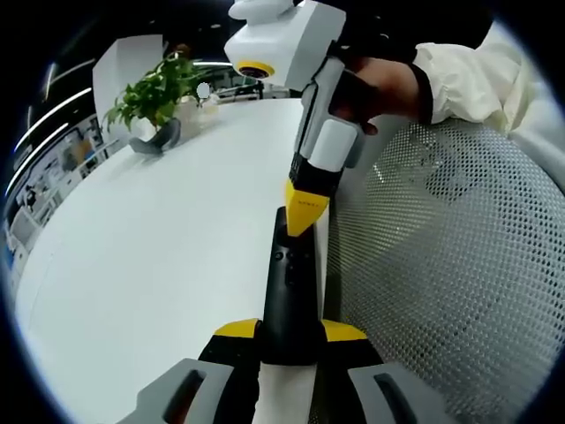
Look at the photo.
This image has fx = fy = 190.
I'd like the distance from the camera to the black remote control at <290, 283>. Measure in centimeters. around 12.4 centimeters
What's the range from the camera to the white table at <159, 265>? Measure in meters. around 0.154 meters
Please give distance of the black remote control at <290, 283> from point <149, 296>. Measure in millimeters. around 136 millimeters
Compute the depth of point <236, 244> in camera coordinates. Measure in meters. around 0.176 meters
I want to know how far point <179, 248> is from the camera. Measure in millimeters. around 171 millimeters
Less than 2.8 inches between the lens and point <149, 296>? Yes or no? no
